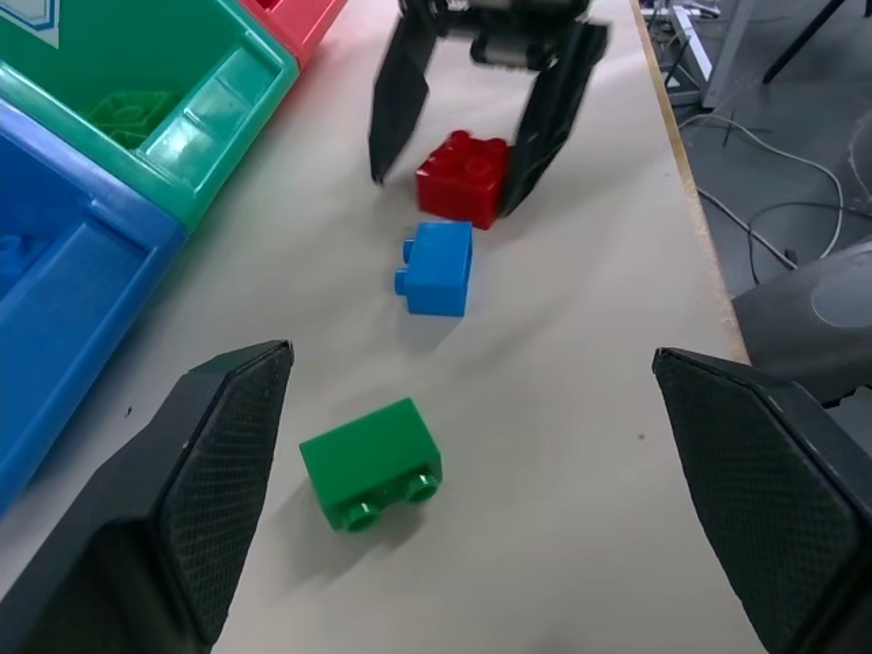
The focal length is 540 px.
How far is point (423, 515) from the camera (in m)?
0.139
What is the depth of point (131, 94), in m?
0.259
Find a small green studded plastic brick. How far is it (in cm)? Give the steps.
Position in the image: (369, 463)
Edges: (316, 493), (433, 442)
Size in pixels = sqrt((433 - 316)**2 + (493 - 442)**2) = 128 px
True size ~ 3.1 cm
Distance = focal length * true size / size in pixels = 540 * 3.1 / 128 = 13.1 cm
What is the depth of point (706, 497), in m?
0.084
